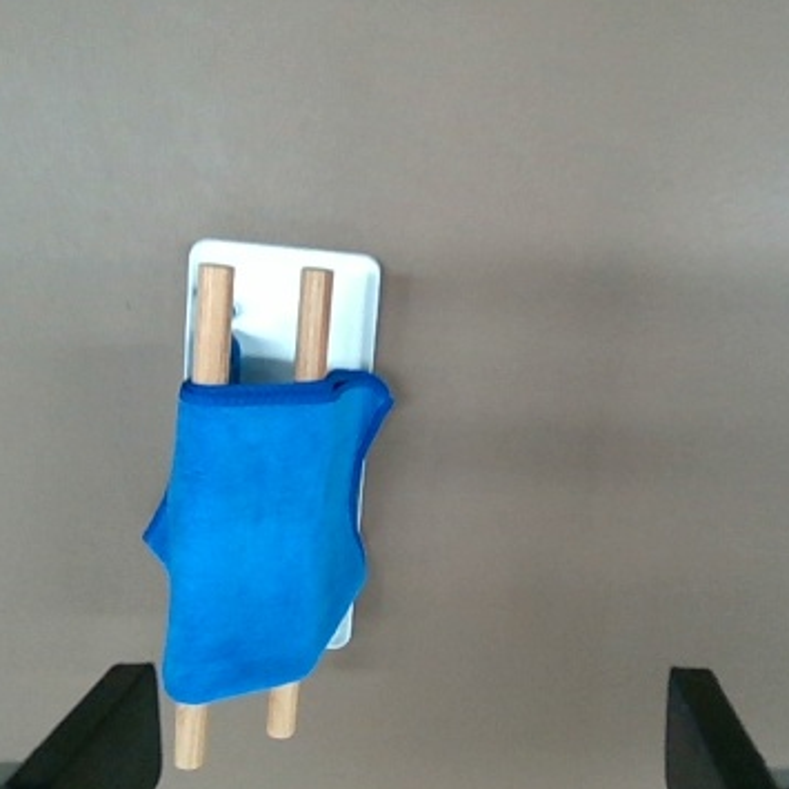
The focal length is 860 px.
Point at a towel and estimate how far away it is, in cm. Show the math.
Pixel: (265, 543)
Edge pixels: (232, 694), (282, 385)
Span in pixels = √((282 - 232)² + (694 - 385)²) = 313 px
True span ≈ 15.2 cm
Distance from the camera = focal length × true span / span in pixels = 860 × 15.2 / 313 = 41.8 cm
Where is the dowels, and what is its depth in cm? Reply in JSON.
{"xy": [316, 318], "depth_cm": 39.7}
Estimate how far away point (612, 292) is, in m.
0.52
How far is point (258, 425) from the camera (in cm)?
38.2
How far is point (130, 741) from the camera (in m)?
0.14
